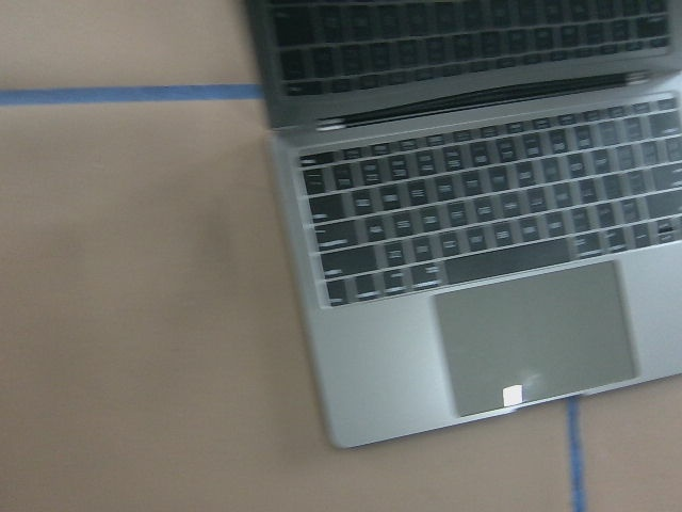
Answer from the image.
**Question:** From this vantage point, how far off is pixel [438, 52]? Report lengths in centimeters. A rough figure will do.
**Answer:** 31 centimeters

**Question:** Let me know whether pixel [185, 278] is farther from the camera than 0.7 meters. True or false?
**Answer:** false

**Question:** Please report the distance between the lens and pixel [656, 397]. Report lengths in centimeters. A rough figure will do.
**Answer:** 35 centimeters

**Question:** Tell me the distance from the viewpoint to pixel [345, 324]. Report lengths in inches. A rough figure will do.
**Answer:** 13 inches

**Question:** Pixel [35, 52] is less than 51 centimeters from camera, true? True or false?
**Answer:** true

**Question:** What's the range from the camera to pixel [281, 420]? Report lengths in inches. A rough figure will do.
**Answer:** 13 inches

